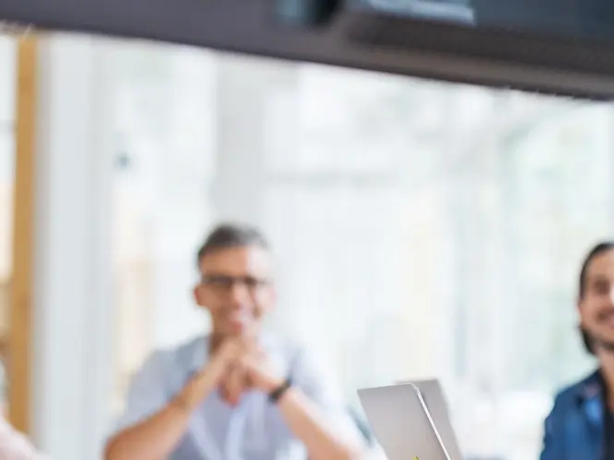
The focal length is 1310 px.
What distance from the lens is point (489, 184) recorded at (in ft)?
19.3

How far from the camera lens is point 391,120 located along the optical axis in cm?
556

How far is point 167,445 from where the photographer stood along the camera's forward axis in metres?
3.25

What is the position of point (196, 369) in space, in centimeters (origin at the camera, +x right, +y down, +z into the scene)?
(-29, 36, 343)

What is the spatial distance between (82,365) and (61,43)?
100cm

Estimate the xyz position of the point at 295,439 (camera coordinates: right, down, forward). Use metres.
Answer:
(-0.03, 0.53, 3.31)

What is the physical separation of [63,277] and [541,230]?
2.29 meters

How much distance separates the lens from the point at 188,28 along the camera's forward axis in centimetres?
60

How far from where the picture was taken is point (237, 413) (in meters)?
3.34

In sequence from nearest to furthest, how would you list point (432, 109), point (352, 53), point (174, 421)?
point (352, 53)
point (174, 421)
point (432, 109)

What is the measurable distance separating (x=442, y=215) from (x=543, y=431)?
2.88 metres

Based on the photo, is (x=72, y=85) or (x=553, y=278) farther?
(x=553, y=278)

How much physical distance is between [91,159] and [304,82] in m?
1.18

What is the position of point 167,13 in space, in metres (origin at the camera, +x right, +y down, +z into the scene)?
(-0.06, -0.10, 0.59)

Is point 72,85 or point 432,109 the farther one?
point 432,109

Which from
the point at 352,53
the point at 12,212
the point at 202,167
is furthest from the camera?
the point at 202,167

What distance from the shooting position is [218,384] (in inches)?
130

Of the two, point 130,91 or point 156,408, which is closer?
point 156,408

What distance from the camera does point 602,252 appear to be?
2845 mm

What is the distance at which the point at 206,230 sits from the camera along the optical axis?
15.3ft

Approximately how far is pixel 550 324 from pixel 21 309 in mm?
2453

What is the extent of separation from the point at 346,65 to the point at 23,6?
0.15 m

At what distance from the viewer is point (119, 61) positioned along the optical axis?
437 cm
